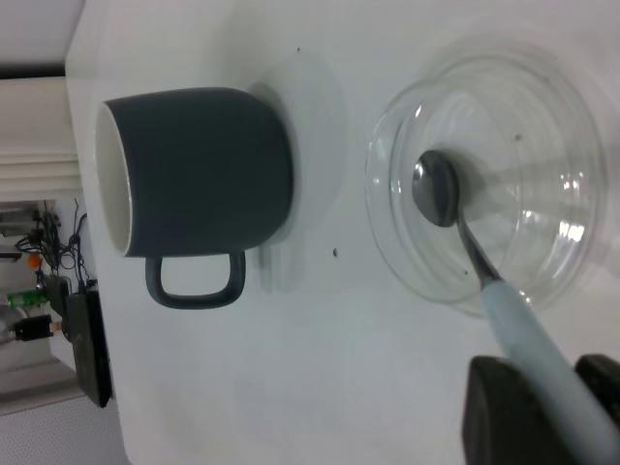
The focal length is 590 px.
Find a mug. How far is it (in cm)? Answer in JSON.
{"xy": [195, 164], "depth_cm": 28.5}
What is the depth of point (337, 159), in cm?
27.9
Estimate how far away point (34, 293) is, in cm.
233.3
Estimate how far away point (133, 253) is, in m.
0.295
